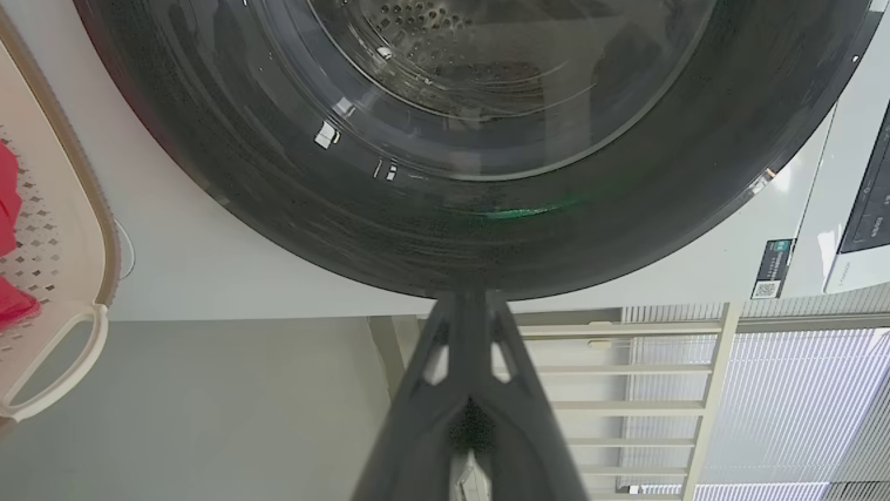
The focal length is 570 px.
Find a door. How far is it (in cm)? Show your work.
Location: (187, 110)
Opposite edges: (100, 51), (854, 51)
Size in the image = 854 - 100 = 754 px
Physical size ≈ 49.3 cm
Distance from the camera = focal length * physical size / size in the image = 570 * 49.3 / 754 = 37.3 cm
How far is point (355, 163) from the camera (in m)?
0.450
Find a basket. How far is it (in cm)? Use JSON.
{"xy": [82, 215], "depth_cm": 47.7}
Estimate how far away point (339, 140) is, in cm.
44.8
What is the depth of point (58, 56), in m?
0.417
